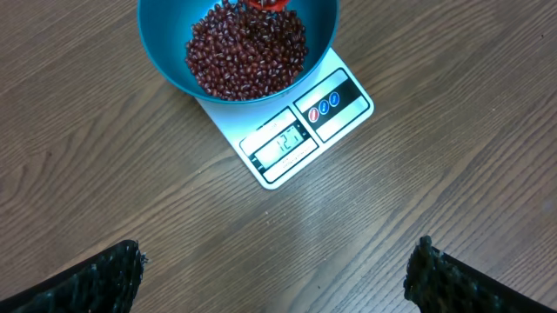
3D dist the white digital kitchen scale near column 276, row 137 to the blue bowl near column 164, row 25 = 15.1cm
